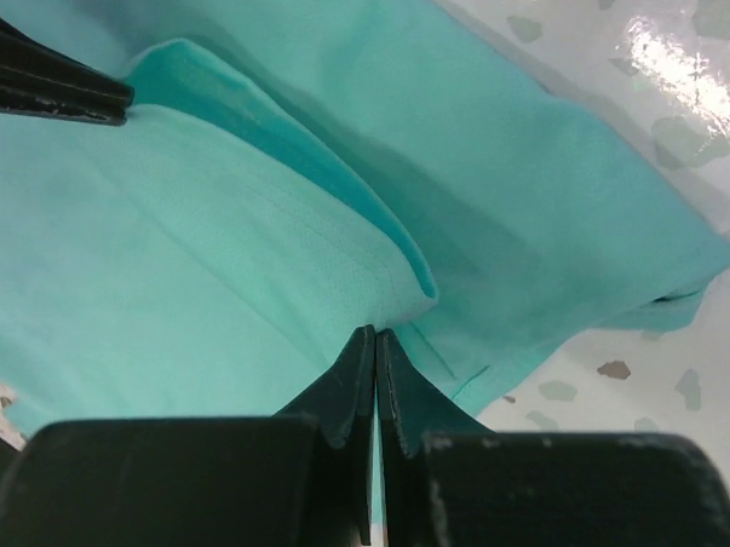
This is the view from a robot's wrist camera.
Find the distance between the spot at (713, 49) and the camera. Roughly is fine.
Answer:
I'd say 5 inches.
how far away is the spot at (312, 105) from the spot at (717, 80)
Roughly is fine.
Answer:
They're about 5 inches apart.
what is distance of the spot at (633, 94) to the camera
Roughly is fine.
Answer:
Depth: 5 inches.
Not the pixel distance, the real one: how far is the spot at (16, 320) from the spot at (644, 479)? Roughly is fine.
Answer:
Somewhere around 14 inches.
Give the depth of the spot at (243, 196) relative to the camera. Roughly is fine.
Answer:
It's roughly 7 inches from the lens.
Is the spot at (16, 320) at a shallower depth than the spot at (644, 479)?
Answer:
nope
